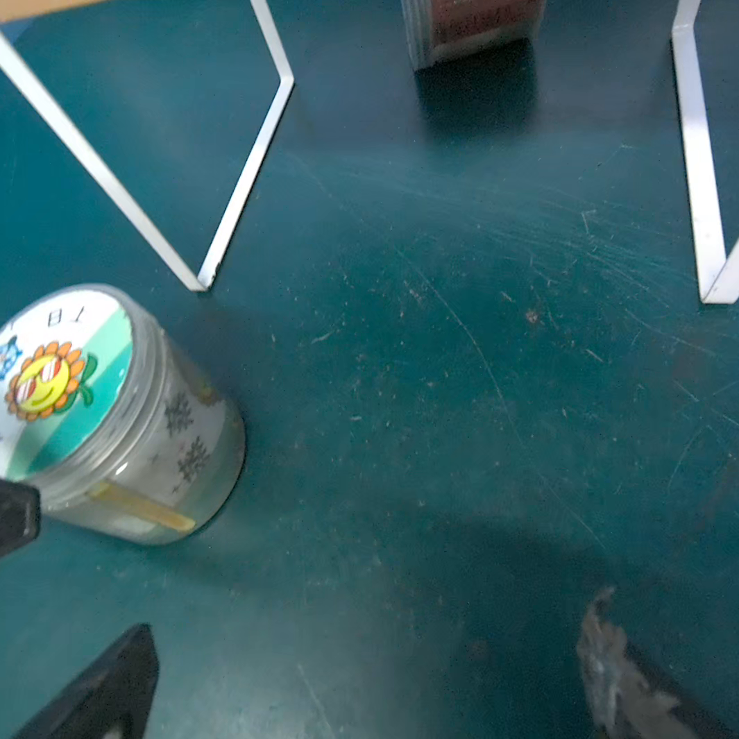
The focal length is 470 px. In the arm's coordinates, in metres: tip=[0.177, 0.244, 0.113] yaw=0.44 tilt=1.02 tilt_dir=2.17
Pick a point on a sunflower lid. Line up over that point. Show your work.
Sunflower lid: pixel (44, 379)
Spot straight below the gripper: (428, 678)
Gap right in the picture ≈ -0.136 m
Gap up in the picture ≈ 0.095 m
Picture right, in the arm's axes = (cos(yaw), sin(yaw)) = (cos(0.44), sin(0.44)) = (0.905, 0.426)
Picture up, in the arm's axes = (-sin(yaw), cos(yaw)) = (-0.426, 0.905)
Move = gap right * picture right + gap up * picture up = -0.136 * (0.905, 0.426) + 0.095 * (-0.426, 0.905) = (-0.164, 0.028) m
New position = tip + move = (0.177, 0.244) + (-0.164, 0.028) = (0.013, 0.272) m
Distance to move = sqrt((-0.164)^2 + 0.028^2) = 0.166 m
Lined up before moving (within 0.02 m)? 0.166 >= 0.02, so no
